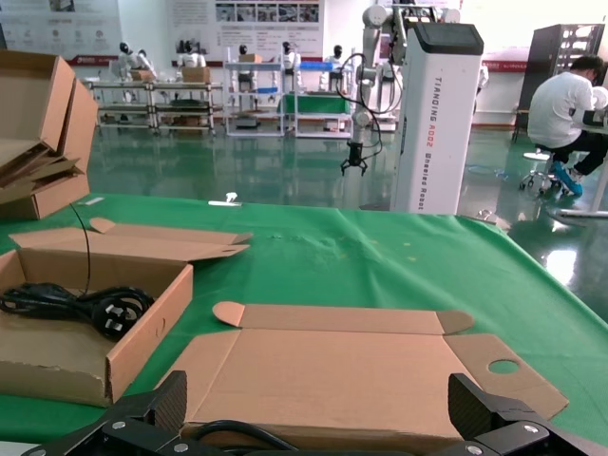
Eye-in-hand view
Point x=316, y=401 vs the lid @ x=362, y=370: is the first one nearer the camera? (Y/N)

Y

does point x=296, y=351 sit closer to the lens than point x=184, y=84 does
(Y/N)

Y

For the log: distance between point x=181, y=72 and the lid @ x=362, y=370?

253.4 inches

How far does point x=181, y=72 lie from the point of view of this shot?

231.1 inches

Estimate the camera's range to point x=169, y=326.

17.1 inches

Estimate the camera's range to point x=221, y=379.

13.1 inches

Let me know the depth of point x=123, y=360.

13.2 inches

Point x=296, y=351 from point x=221, y=379, distance?

3.4 inches

